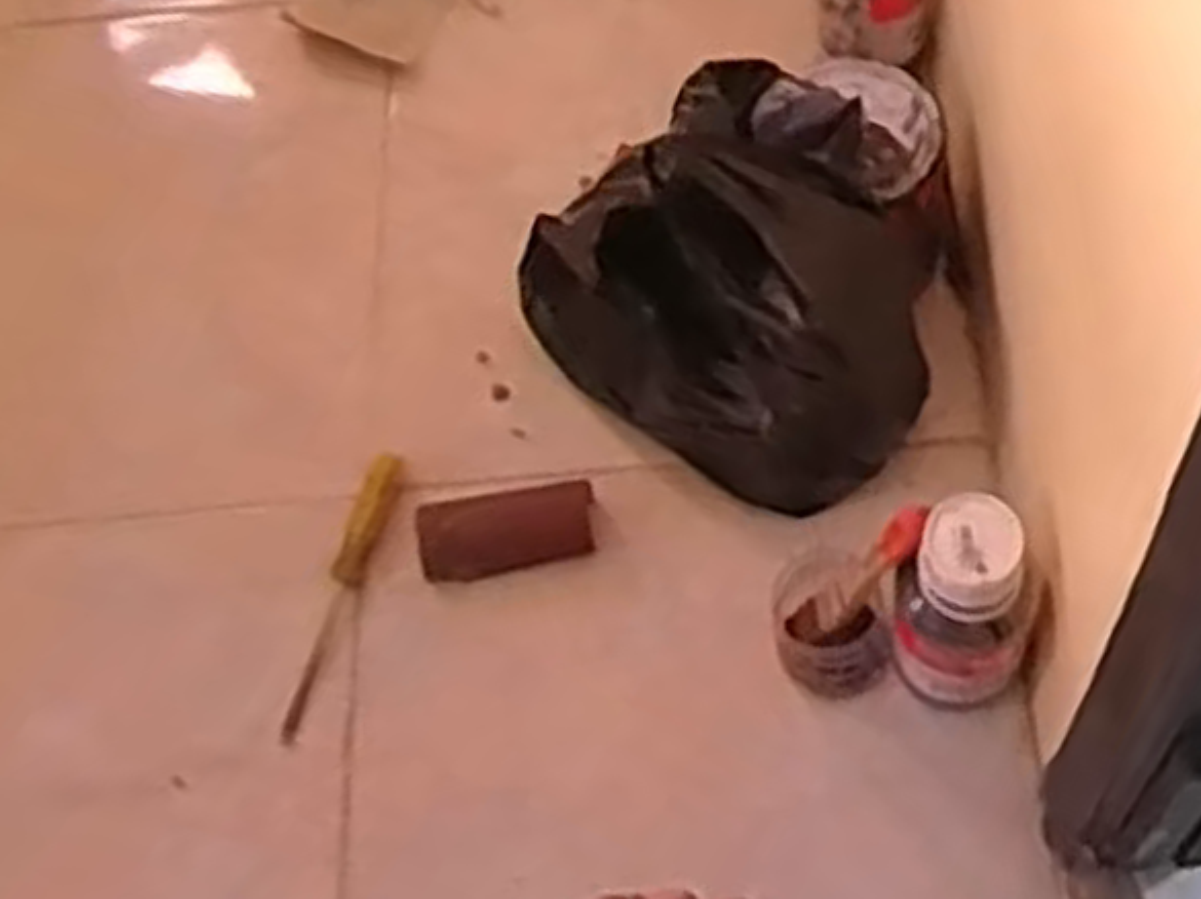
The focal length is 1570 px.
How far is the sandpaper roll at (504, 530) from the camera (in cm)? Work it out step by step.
Edge pixels: (417, 548), (591, 518)
Actual span ≈ 10.5 cm
Span in the image = sqrt((591 - 417)^2 + (548 - 518)^2) = 177 px
Distance = focal length * actual span / span in the image = 1570 * 10.5 / 177 = 93.1 cm
